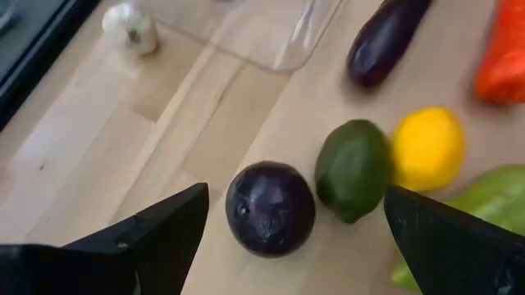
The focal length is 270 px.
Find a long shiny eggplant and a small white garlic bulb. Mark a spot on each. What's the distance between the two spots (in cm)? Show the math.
Long shiny eggplant: at (384, 40), depth ~ 21.2 cm
Small white garlic bulb: at (131, 26), depth ~ 24.0 cm
Difference in the image plane ~ 21.9 cm
Depth difference = 24.0 - 21.2 = 2.8 cm
Distance = sqrt(difference in the image plane**2 + depth difference**2) = sqrt(21.9**2 + 2.8**2) = 22.1 cm
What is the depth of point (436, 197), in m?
0.215
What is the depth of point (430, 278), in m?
0.077
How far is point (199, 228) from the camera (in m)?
0.105
